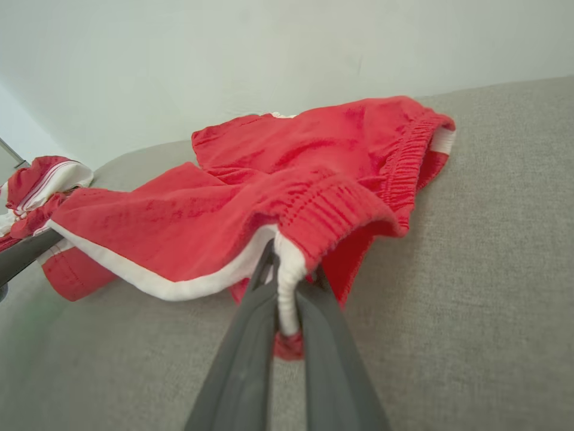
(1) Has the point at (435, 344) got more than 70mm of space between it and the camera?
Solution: Yes.
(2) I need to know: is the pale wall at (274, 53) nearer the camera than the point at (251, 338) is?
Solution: No.
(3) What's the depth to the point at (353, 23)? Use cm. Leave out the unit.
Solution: 45.1
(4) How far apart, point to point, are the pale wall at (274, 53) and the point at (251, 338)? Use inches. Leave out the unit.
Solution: 22.1
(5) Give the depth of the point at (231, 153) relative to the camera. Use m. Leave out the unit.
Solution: 0.327
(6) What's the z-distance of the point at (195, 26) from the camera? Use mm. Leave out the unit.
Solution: 566
